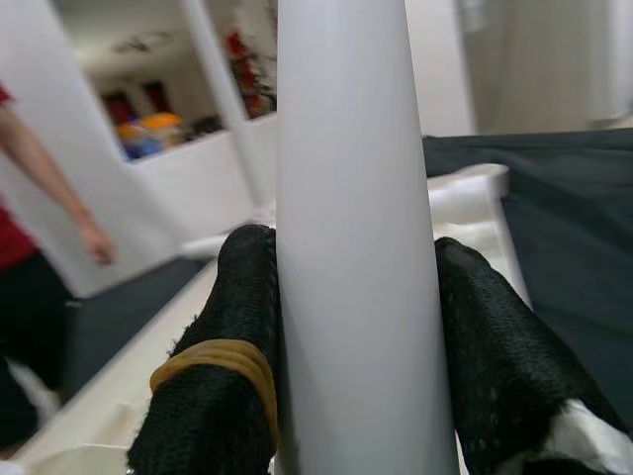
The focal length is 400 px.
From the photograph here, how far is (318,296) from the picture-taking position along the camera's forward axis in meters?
0.072

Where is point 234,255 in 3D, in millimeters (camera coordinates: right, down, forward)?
(-16, 5, 77)

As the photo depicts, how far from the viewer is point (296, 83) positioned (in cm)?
8.2

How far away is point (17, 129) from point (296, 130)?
1080 millimetres

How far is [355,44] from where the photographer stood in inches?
3.12

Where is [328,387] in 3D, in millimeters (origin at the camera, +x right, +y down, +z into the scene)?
(2, 27, 68)

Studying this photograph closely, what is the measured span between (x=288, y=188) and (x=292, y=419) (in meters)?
0.043

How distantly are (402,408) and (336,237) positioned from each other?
3.1 centimetres

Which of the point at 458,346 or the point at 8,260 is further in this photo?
the point at 8,260

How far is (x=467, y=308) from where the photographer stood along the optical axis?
0.225 ft

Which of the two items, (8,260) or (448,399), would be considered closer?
(448,399)

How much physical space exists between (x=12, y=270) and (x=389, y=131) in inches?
41.06

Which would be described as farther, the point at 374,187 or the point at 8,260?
the point at 8,260

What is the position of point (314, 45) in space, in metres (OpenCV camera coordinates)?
(-0.001, -0.038, 0.081)

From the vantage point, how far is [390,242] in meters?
0.074

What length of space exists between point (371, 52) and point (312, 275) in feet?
0.150

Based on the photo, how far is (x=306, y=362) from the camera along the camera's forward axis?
0.071m

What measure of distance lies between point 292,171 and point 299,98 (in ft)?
0.050

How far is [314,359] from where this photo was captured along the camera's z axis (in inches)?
2.76

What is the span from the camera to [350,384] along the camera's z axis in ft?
0.222

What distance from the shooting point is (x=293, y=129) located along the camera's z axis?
0.267ft
